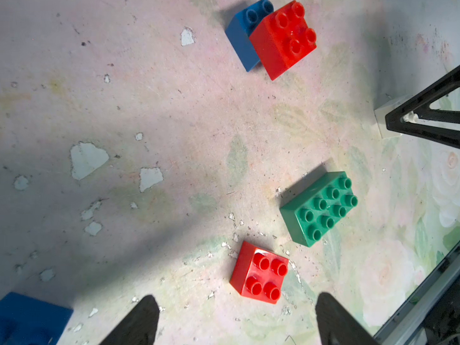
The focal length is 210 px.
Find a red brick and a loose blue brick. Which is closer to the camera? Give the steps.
Red brick: at (260, 273), depth ≈ 14.7 cm
Loose blue brick: at (17, 328), depth ≈ 9.4 cm
Comparison: 9.4 < 14.7
Closer: loose blue brick
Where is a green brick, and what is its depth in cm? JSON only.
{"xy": [318, 208], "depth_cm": 16.3}
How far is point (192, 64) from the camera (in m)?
0.146
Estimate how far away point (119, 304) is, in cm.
12.8
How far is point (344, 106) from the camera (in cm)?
20.7
